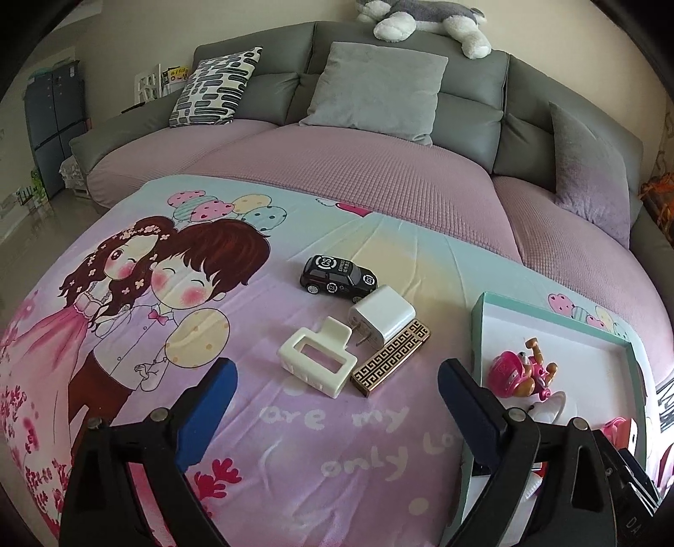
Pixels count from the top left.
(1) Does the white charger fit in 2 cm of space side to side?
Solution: Nope.
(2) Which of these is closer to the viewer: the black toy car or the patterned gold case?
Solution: Looks like the patterned gold case.
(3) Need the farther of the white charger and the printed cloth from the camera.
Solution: It's the white charger.
